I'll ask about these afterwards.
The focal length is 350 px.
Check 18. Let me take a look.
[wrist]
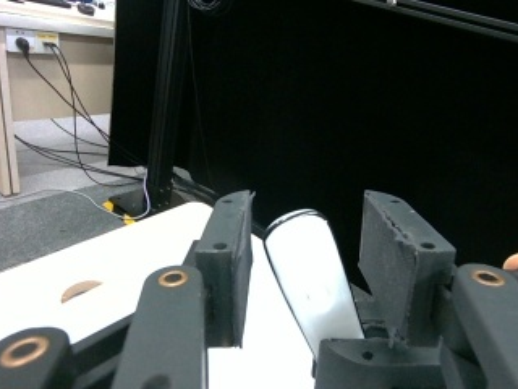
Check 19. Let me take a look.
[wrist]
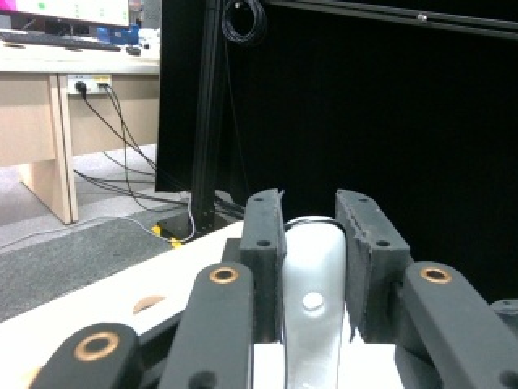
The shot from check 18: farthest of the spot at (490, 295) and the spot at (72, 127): the spot at (72, 127)
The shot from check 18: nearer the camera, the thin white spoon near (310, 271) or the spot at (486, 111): the thin white spoon near (310, 271)
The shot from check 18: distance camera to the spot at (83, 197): 166 centimetres
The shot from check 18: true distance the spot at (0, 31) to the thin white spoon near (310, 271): 157 centimetres
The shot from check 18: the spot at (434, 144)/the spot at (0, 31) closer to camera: the spot at (434, 144)
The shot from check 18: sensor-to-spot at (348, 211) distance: 119 centimetres
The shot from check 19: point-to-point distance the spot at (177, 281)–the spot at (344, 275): 43 centimetres
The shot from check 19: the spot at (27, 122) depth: 139 centimetres
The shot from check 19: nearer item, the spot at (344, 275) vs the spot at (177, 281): the spot at (344, 275)
